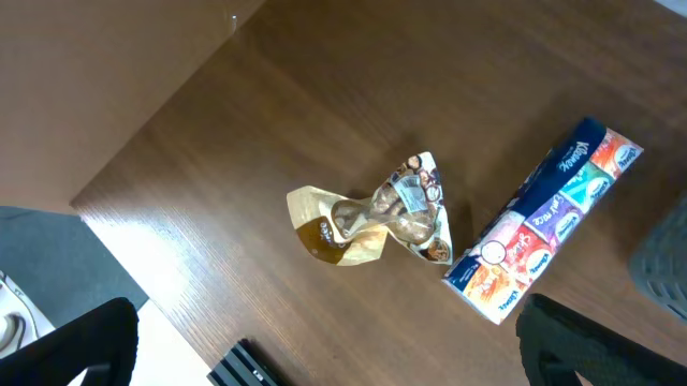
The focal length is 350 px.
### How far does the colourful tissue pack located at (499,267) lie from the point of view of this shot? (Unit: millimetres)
About 393 mm

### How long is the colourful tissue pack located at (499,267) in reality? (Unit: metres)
About 0.264 m

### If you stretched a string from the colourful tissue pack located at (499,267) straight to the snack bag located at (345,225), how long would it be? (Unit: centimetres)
About 18.6 cm

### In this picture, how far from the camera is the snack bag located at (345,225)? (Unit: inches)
About 17.2 in

